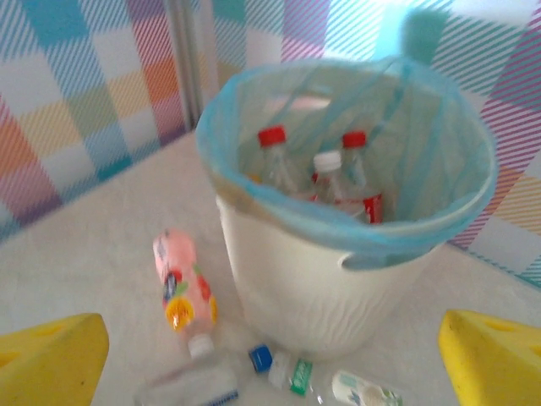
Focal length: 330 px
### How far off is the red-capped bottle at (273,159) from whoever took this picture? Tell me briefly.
From the viewpoint of this photo, the red-capped bottle at (273,159) is 364 mm away.

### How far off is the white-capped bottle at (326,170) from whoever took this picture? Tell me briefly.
From the viewpoint of this photo, the white-capped bottle at (326,170) is 391 mm away.

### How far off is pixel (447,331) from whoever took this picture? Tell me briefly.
From the viewpoint of this photo, pixel (447,331) is 90 mm away.

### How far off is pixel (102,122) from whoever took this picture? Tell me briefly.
From the viewpoint of this photo, pixel (102,122) is 691 mm away.

